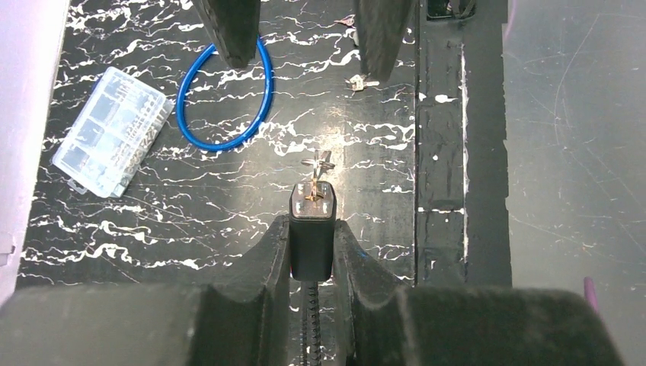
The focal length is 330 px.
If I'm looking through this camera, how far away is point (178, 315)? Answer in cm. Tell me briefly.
It's roughly 3.2 centimetres from the lens.

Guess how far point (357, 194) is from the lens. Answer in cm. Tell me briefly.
Close to 48.7 centimetres.

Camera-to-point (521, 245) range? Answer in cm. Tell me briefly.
About 42.8 centimetres from the camera.

